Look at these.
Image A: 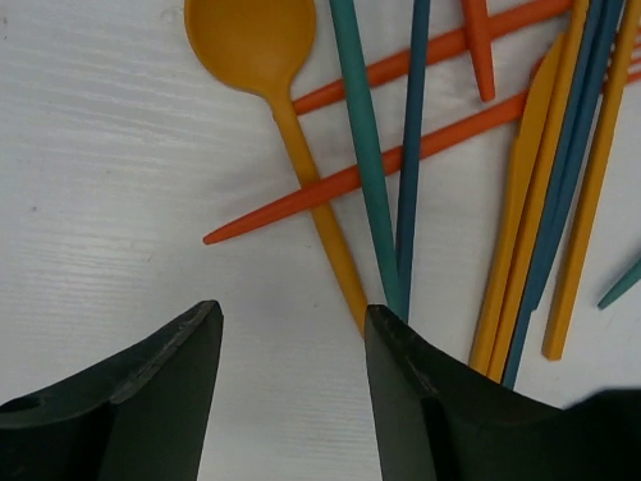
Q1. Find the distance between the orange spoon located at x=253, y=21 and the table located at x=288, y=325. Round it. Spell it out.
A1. twelve centimetres

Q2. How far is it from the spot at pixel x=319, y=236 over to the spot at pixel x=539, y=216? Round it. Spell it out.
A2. nine centimetres

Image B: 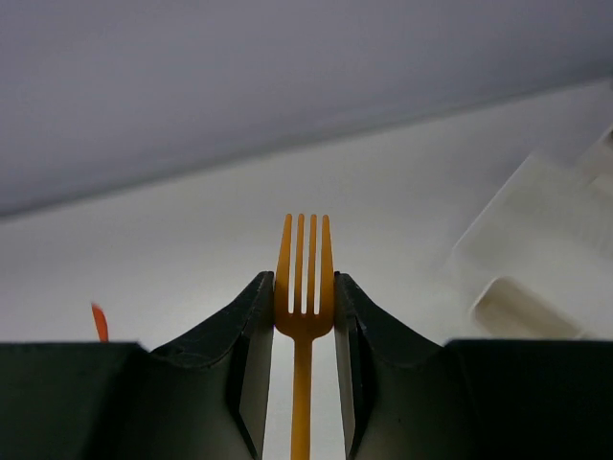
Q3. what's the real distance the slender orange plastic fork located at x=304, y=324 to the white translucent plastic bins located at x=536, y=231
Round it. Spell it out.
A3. thirty-seven centimetres

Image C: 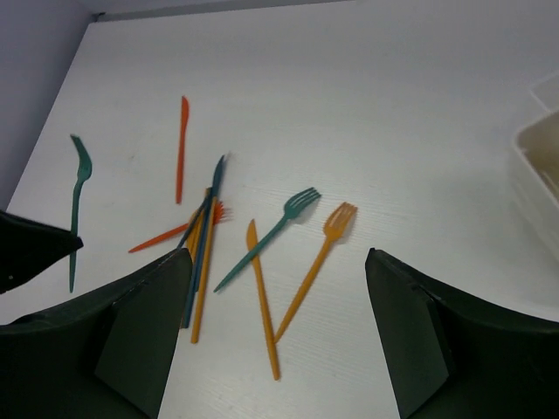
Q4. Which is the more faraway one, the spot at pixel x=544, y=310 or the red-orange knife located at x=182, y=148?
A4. the red-orange knife located at x=182, y=148

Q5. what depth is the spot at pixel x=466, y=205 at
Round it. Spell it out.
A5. thirty-five centimetres

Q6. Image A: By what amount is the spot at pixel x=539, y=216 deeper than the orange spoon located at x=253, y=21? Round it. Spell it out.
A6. four centimetres

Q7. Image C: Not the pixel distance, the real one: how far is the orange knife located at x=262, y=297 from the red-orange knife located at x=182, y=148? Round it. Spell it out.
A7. twenty-six centimetres

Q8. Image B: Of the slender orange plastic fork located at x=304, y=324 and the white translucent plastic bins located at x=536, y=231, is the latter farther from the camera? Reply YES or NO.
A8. YES

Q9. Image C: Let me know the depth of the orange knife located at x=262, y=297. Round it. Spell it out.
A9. forty centimetres

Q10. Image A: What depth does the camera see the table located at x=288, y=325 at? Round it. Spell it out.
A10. twenty-one centimetres

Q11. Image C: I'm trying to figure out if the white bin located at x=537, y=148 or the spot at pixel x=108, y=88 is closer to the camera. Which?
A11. the white bin located at x=537, y=148

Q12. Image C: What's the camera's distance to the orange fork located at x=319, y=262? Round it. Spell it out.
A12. thirty-nine centimetres

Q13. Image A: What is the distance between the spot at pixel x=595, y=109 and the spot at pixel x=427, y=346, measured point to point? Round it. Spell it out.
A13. thirteen centimetres

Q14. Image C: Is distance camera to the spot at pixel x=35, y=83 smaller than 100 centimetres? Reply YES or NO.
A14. YES

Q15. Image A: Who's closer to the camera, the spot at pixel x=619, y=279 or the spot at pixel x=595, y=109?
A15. the spot at pixel x=595, y=109

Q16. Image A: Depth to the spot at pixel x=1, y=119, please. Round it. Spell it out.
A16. seventeen centimetres

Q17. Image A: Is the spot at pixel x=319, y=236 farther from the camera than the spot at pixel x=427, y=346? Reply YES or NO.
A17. YES

